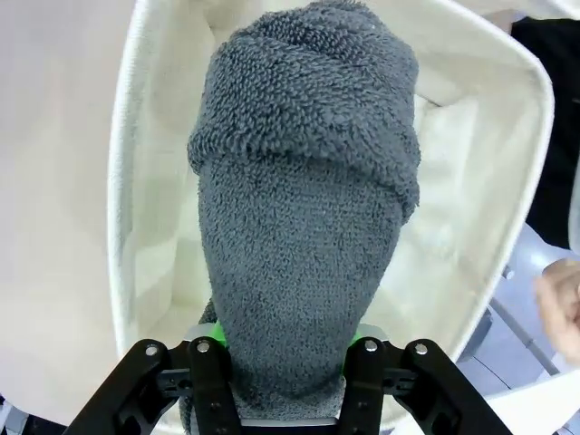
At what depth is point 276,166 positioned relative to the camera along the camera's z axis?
0.288ft

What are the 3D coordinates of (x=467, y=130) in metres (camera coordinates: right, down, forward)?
(0.130, -0.069, 0.213)

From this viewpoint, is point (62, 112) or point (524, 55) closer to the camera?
point (524, 55)

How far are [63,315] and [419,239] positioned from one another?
0.36m

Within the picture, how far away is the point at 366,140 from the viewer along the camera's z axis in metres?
0.09

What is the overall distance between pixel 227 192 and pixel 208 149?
0.01 meters

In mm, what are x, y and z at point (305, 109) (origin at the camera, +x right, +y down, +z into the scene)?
(4, -30, 82)

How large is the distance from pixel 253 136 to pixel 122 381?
0.274 feet

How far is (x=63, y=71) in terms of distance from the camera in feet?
0.64

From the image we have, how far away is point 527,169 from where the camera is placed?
16.0 cm

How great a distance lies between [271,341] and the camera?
0.10 meters

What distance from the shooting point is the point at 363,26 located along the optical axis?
8.4 centimetres

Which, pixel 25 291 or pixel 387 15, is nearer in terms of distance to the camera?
pixel 387 15

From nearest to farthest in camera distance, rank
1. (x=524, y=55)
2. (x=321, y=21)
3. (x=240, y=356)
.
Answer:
(x=321, y=21) < (x=240, y=356) < (x=524, y=55)

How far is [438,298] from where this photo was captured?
0.744ft

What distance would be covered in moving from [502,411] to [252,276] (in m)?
0.79

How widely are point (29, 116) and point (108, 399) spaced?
25.2 centimetres

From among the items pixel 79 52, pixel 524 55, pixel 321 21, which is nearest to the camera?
pixel 321 21

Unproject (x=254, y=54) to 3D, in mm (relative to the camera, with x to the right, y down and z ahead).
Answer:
(-11, -48, 85)

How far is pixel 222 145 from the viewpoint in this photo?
0.09m

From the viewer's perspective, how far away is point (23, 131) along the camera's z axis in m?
0.20

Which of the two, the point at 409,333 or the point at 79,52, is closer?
the point at 79,52

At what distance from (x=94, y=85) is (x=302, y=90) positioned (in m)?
0.21
